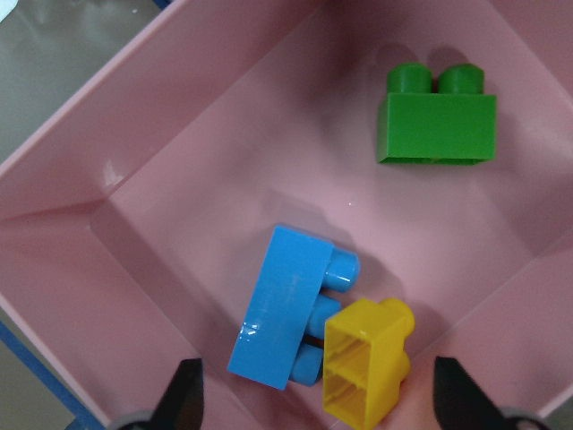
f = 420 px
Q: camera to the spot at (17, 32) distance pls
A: ~285 mm
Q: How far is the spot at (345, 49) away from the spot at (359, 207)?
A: ~105 mm
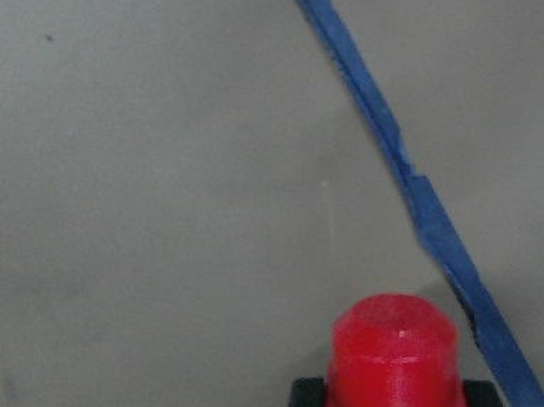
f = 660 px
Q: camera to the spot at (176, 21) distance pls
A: ~159 mm
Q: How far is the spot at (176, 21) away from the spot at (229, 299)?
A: ~73 mm
